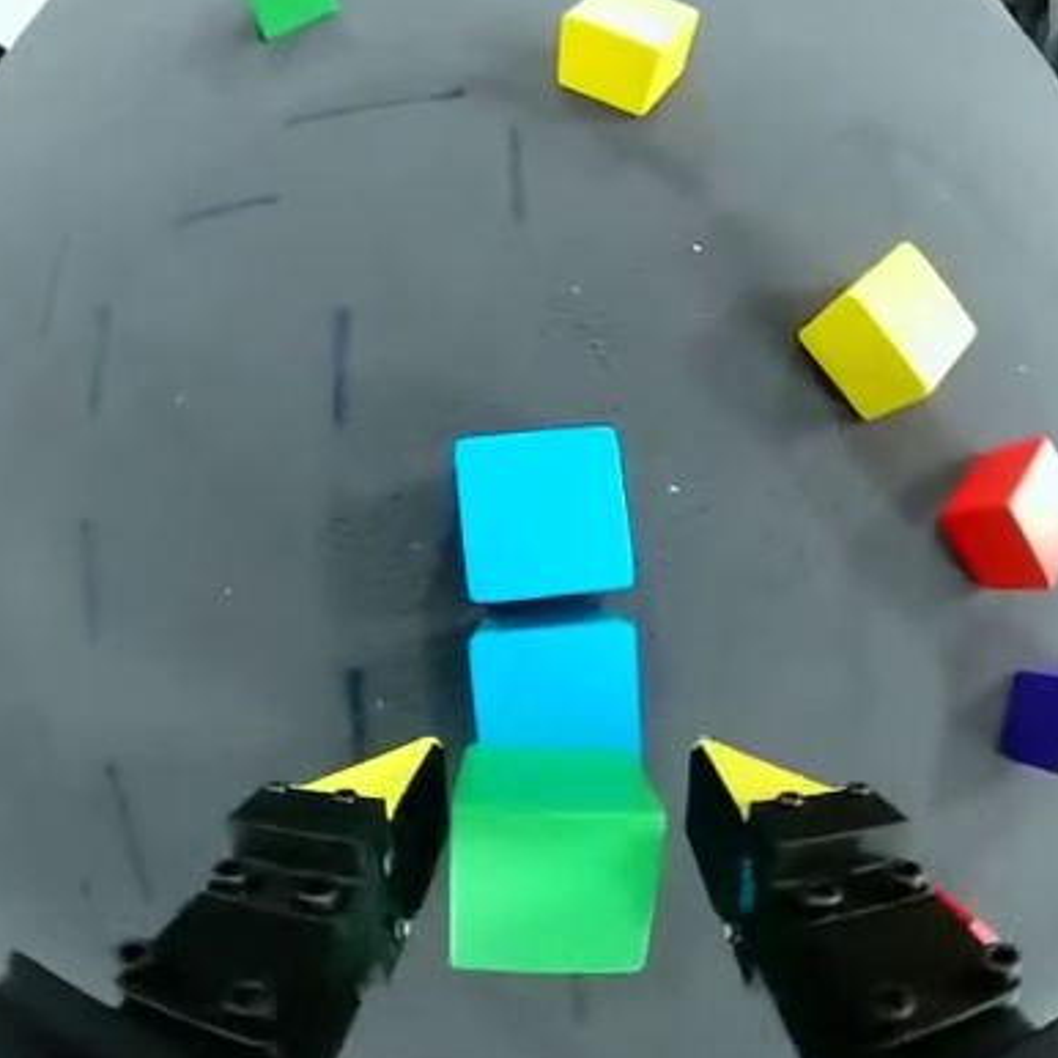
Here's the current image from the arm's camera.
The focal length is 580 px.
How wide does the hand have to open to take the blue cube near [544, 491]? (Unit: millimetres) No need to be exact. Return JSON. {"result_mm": 29}
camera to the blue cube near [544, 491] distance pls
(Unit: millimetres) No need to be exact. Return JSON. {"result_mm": 103}
